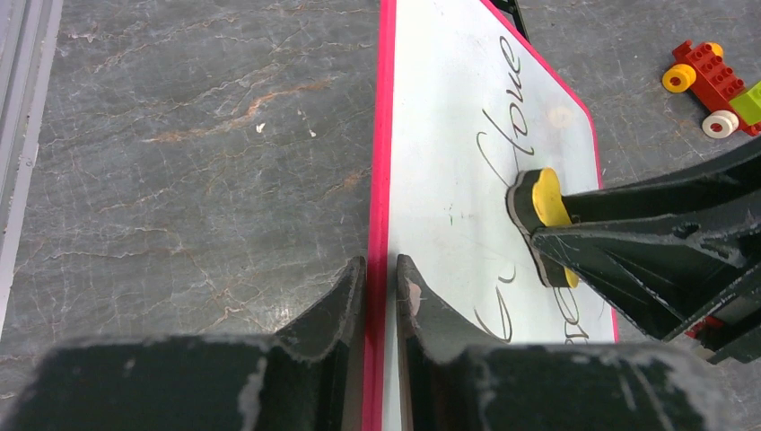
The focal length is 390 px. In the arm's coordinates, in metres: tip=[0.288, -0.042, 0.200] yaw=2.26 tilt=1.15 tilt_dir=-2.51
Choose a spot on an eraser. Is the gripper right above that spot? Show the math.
Eraser: at (546, 199)
Spot straight below the gripper: (381, 265)
Gap right in the image ≈ 0.099 m
Gap up in the image ≈ 0.044 m
Image right, in the arm's axes = (cos(yaw), sin(yaw)) = (cos(2.26), sin(2.26)) = (-0.636, 0.772)
Image up, in the arm's axes = (-sin(yaw), cos(yaw)) = (-0.772, -0.636)
Move = gap right · image right + gap up · image up = 0.099 · (-0.636, 0.772) + 0.044 · (-0.772, -0.636) = (-0.097, 0.048) m
New position = tip + move = (0.288, -0.042) + (-0.097, 0.048) = (0.191, 0.006) m
Length of the move = √((-0.097)² + 0.048²) = 0.108 m
Lined up (within 0.02 m)? 0.108 ≥ 0.02, so no
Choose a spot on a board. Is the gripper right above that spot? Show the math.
Board: at (449, 135)
Spot straight below the gripper: (381, 265)
Gap right in the image ≈ 0.035 m
Gap up in the image ≈ 0.067 m
Image right, in the arm's axes = (cos(yaw), sin(yaw)) = (cos(2.26), sin(2.26)) = (-0.636, 0.772)
Image up, in the arm's axes = (-sin(yaw), cos(yaw)) = (-0.772, -0.636)
Move = gap right · image right + gap up · image up = 0.035 · (-0.636, 0.772) + 0.067 · (-0.772, -0.636) = (-0.074, -0.016) m
New position = tip + move = (0.288, -0.042) + (-0.074, -0.016) = (0.214, -0.058) m
Length of the move = √((-0.074)² + (-0.016)²) = 0.076 m
Lined up (within 0.02 m)? 0.076 ≥ 0.02, so no
